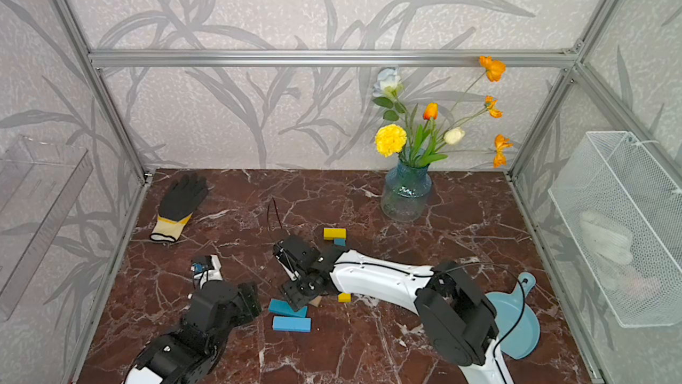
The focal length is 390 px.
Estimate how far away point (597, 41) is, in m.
0.914
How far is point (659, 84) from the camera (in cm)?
77.0
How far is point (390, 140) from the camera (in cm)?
89.8
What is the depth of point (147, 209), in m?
1.148
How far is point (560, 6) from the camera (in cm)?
89.0
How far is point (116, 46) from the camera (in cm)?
95.7
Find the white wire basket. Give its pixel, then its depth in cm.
(661, 264), 61.8 cm
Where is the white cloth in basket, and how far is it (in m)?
(611, 242), 0.773 m
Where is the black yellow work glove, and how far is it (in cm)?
(179, 200), 115.6 cm
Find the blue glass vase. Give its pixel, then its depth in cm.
(406, 185), 102.9 cm
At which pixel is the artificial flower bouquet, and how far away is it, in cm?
(427, 134), 98.7 cm
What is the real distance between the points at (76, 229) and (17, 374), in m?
0.329
